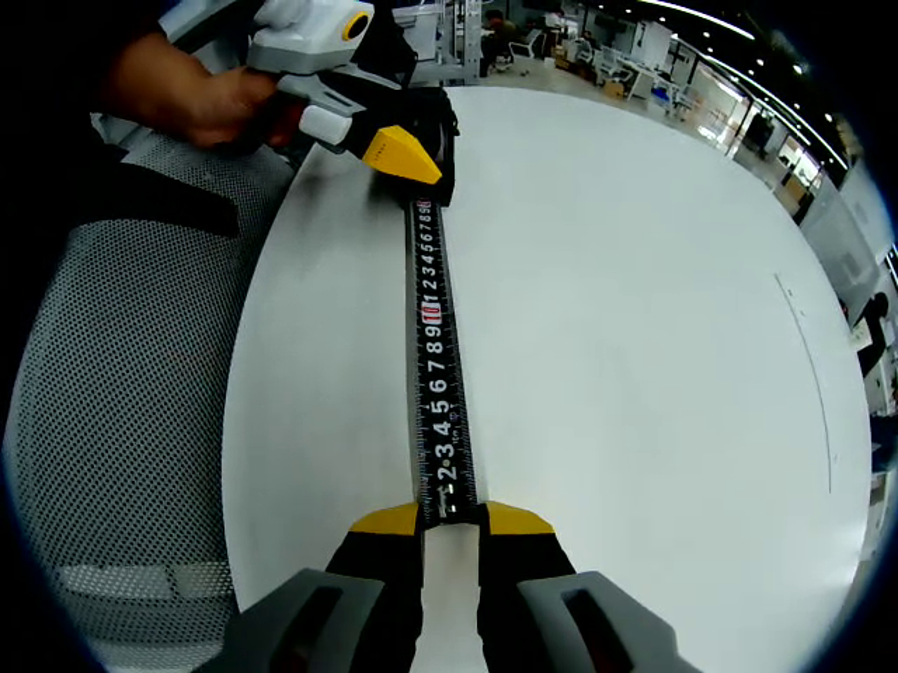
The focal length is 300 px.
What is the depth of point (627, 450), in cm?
13.3
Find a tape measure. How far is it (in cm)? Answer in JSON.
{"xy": [446, 490], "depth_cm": 10.9}
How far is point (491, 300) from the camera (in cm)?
16.7
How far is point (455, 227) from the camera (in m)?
0.190
